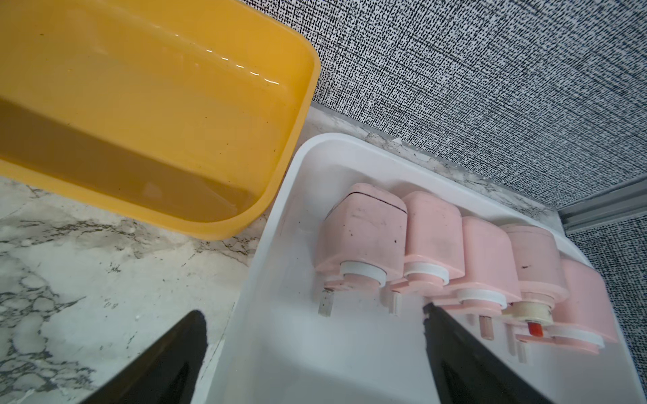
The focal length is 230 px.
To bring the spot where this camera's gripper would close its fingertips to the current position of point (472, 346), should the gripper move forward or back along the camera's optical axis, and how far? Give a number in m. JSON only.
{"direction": "back", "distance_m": 0.024}

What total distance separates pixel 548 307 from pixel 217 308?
29.3 centimetres

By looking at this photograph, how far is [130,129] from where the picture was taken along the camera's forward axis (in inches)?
9.24

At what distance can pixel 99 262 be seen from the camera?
183mm

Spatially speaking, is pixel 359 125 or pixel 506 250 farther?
pixel 359 125

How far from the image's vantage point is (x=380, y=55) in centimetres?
30.4

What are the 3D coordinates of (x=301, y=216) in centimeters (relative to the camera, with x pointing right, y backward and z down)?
(-1.5, -24.5, 2.1)

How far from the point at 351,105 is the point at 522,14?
210 millimetres

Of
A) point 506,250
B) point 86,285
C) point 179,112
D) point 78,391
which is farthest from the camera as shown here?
point 179,112

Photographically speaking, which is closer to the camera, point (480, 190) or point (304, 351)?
point (304, 351)

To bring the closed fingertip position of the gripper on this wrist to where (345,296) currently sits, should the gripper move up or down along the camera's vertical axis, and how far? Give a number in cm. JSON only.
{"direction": "down", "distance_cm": 4.3}

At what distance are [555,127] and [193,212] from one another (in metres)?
0.49

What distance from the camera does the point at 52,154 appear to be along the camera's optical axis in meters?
0.20

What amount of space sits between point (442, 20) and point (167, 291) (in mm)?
386

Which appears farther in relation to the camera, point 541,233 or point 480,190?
point 480,190

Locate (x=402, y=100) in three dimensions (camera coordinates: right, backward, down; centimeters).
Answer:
(13.2, -34.3, -13.5)

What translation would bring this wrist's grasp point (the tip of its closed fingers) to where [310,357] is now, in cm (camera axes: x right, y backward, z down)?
(-0.5, -10.1, 8.0)

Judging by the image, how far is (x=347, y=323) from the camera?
217 mm

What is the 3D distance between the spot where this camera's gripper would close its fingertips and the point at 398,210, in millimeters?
122

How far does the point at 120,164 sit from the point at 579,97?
21.42 inches

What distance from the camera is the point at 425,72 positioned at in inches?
12.14

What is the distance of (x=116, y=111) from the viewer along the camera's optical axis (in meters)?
0.24

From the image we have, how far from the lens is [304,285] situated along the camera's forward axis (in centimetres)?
21.8

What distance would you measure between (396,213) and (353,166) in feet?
0.24

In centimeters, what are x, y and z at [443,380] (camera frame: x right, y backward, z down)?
(4.8, -8.5, 6.5)

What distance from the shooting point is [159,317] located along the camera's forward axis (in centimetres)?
17.9

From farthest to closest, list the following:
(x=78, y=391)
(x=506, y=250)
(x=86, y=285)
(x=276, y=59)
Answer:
(x=276, y=59), (x=506, y=250), (x=86, y=285), (x=78, y=391)
